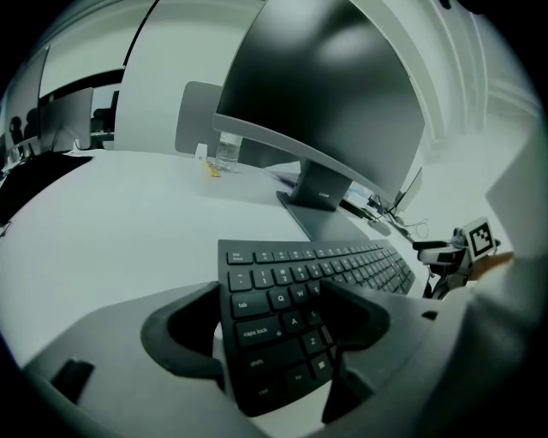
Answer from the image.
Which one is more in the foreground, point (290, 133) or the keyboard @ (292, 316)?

The keyboard @ (292, 316).

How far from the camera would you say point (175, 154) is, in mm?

380 mm.

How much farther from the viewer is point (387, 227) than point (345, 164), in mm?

224 mm.

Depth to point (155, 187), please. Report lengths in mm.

188 mm.

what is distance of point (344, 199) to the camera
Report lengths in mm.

491 mm.

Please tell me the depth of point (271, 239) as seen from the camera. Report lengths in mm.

184 mm.

